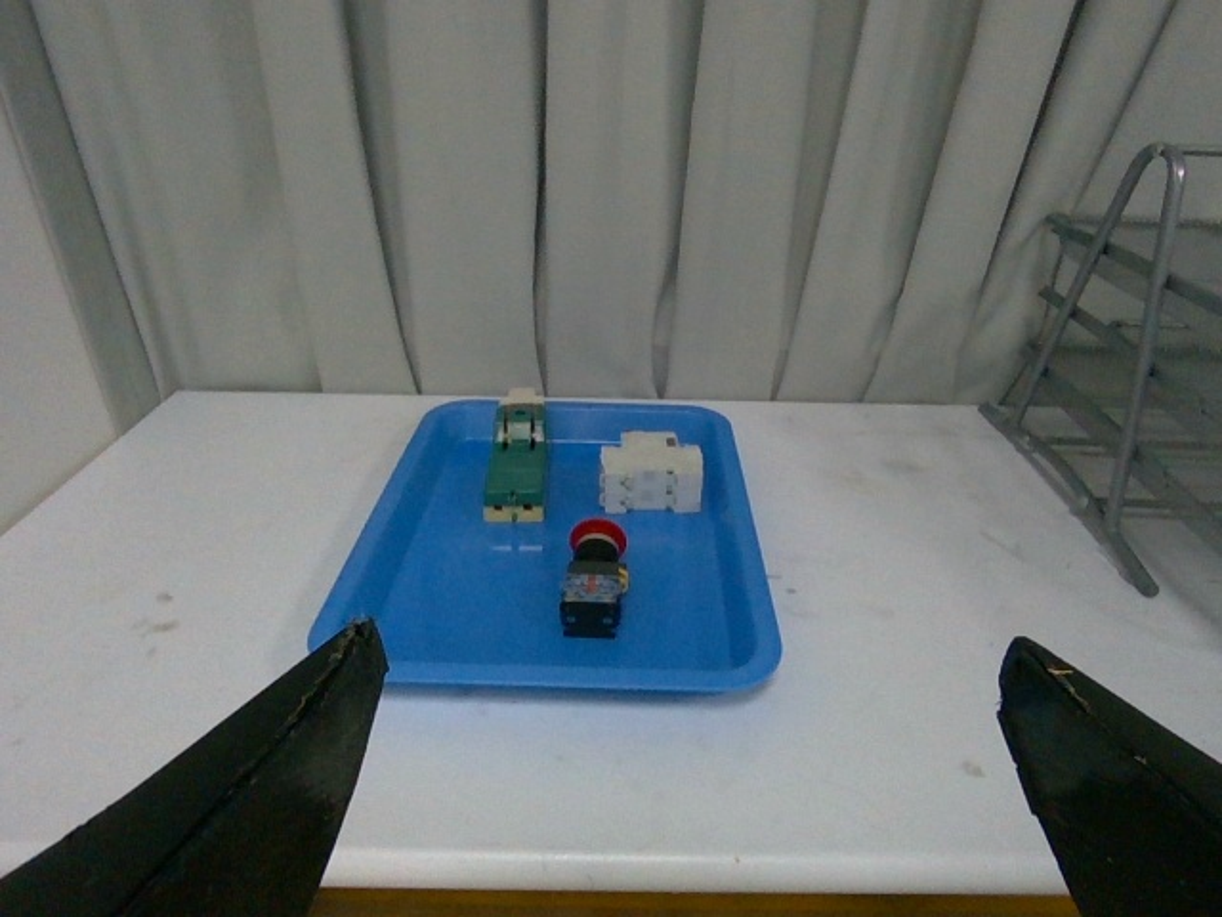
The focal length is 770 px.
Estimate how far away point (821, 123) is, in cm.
60.1
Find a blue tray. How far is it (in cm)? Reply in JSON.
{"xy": [461, 591], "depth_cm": 50.8}
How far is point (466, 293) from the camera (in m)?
0.68
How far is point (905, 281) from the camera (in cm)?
66.6
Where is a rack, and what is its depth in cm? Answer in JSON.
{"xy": [1152, 444], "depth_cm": 53.1}
